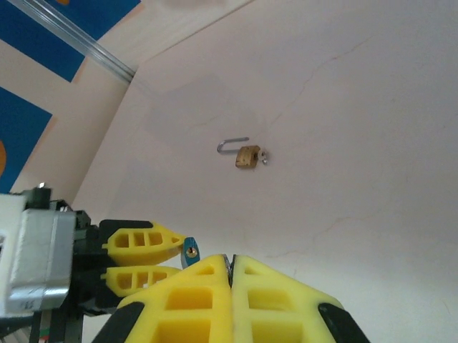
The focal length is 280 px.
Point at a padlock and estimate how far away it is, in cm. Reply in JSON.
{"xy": [247, 156], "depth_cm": 35.6}
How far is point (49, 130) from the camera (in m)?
0.744
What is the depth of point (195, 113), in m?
0.517
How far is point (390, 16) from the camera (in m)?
0.322
